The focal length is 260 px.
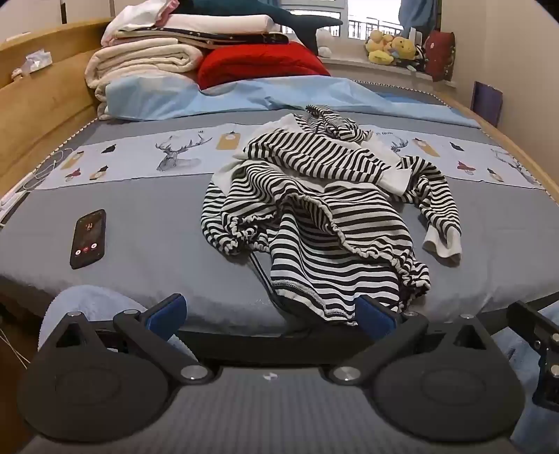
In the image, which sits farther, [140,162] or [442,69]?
[442,69]

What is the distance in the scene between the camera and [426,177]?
506mm

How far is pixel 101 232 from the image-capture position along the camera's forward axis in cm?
48.9

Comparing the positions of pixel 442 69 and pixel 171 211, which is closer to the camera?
pixel 171 211

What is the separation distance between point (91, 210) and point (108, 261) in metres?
0.215

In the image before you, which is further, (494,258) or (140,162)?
(140,162)

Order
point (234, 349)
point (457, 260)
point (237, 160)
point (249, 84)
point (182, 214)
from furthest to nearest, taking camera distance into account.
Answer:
point (249, 84)
point (237, 160)
point (182, 214)
point (457, 260)
point (234, 349)

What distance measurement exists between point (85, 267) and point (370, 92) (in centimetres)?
127.1

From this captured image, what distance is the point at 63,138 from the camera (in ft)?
2.772

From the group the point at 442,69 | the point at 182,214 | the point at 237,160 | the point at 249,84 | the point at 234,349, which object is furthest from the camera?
the point at 442,69

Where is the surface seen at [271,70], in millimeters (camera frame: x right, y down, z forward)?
(-8, -695, 960)

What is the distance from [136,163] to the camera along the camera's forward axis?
71.0cm

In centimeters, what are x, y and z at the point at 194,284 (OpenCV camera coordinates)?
(-13.2, 8.6, 41.7)

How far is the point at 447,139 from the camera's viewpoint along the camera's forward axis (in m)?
0.848

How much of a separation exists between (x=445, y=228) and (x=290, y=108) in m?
0.822

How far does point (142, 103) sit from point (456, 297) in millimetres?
1290

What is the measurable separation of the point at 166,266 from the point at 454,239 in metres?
0.519

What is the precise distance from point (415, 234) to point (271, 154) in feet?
1.211

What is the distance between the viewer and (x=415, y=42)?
1.323m

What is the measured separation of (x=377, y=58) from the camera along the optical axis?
128.8 centimetres

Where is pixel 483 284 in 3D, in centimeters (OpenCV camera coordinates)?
(41.6, 10.1, 38.1)

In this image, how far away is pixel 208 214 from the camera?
1.635 ft

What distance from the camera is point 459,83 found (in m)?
1.135
